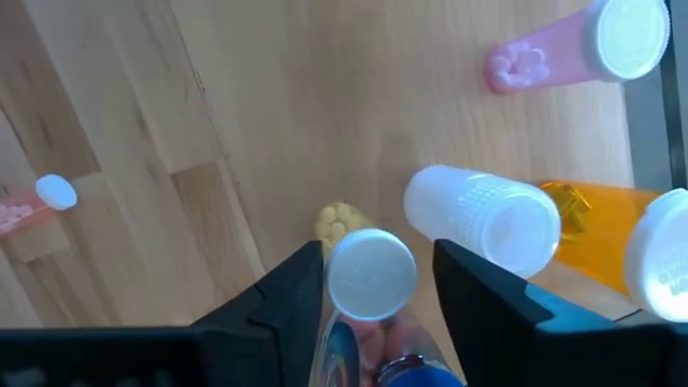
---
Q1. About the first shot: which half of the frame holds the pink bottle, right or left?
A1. left

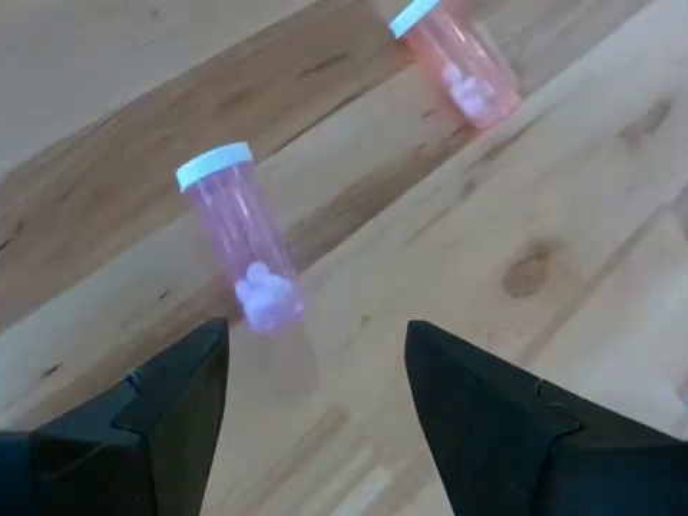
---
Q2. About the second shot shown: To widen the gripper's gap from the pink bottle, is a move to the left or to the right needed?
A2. right

